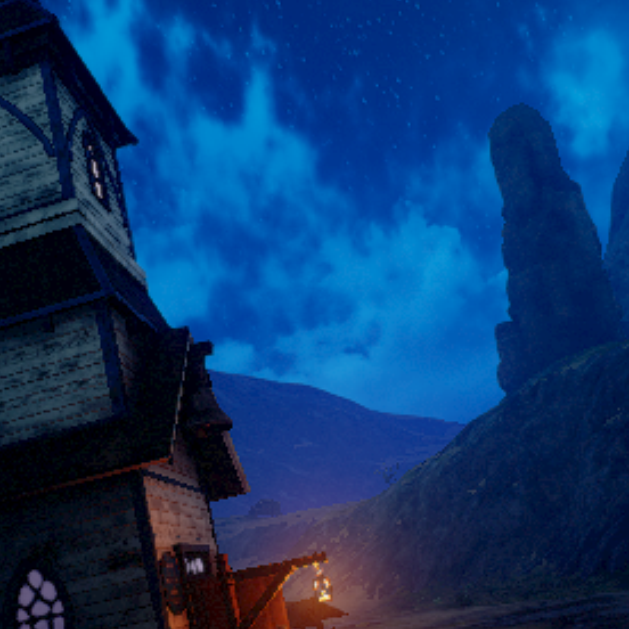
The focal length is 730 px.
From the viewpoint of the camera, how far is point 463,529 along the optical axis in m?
47.0

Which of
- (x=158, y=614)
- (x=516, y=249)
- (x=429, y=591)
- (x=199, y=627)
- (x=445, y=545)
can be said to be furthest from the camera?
(x=516, y=249)

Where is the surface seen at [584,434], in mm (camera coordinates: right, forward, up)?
(16475, 45357, -7565)

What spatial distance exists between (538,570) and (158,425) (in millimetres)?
32494

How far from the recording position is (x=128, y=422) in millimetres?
11312

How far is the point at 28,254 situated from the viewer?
42.4 feet

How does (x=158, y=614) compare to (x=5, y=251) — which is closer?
(x=158, y=614)

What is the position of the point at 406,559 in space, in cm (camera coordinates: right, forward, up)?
(637, 4868, -1696)

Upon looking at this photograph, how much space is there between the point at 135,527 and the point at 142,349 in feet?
12.2

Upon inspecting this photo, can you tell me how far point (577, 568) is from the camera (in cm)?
3402

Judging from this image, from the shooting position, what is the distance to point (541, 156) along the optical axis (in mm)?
75262

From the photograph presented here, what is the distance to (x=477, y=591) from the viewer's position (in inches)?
1556

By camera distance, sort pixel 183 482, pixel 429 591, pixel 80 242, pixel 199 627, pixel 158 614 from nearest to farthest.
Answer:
pixel 158 614 → pixel 199 627 → pixel 80 242 → pixel 183 482 → pixel 429 591

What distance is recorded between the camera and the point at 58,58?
580 inches

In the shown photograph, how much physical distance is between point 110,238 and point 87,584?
6.88 meters

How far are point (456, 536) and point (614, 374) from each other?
14.3 metres

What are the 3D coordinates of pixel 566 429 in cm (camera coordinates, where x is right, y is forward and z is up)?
(1632, 4818, -774)

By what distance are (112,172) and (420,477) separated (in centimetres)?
4732

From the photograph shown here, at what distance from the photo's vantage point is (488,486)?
4978 cm

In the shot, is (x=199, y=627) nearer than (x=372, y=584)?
Yes

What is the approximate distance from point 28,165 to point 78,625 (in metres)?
8.31

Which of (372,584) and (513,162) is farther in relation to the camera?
(513,162)

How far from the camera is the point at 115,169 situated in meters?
17.0
